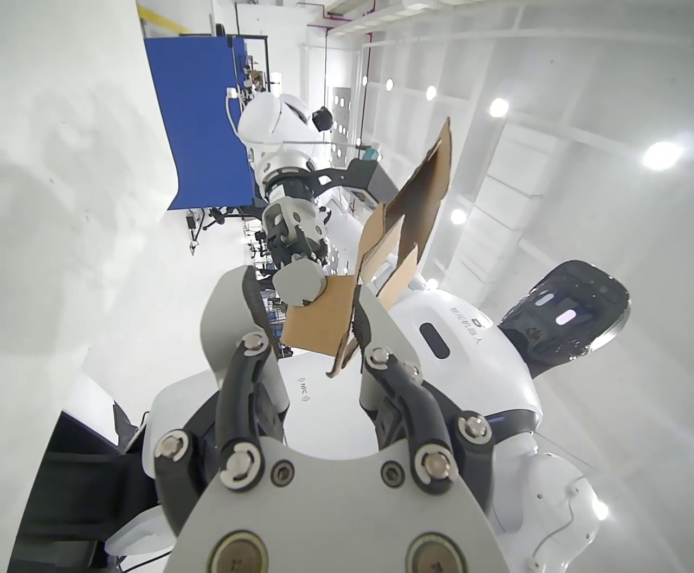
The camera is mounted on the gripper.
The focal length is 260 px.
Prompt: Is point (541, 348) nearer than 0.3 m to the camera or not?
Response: Nope.

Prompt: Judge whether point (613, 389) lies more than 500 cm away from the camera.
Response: Nope.

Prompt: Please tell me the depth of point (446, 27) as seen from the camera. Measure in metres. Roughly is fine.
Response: 4.41 m.

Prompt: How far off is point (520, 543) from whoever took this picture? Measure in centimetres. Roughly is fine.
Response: 28 cm.

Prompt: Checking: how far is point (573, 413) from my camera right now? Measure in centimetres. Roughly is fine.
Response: 340 cm.

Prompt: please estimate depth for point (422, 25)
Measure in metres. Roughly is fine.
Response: 4.84 m.

